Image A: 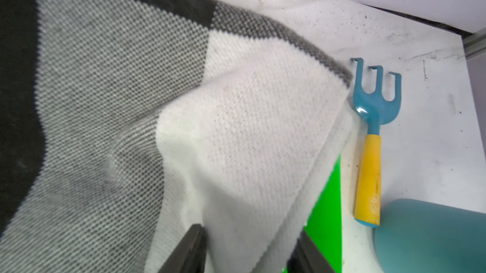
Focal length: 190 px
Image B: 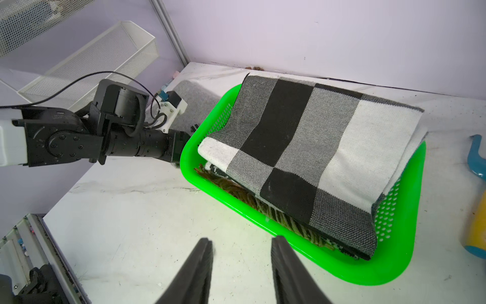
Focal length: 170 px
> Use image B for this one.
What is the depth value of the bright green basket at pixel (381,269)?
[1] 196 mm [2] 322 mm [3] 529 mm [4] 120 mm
[1]
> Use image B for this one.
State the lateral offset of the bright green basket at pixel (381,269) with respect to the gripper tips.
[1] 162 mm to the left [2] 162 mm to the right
[2]
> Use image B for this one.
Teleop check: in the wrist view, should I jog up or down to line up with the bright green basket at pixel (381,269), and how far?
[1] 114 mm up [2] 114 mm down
[2]
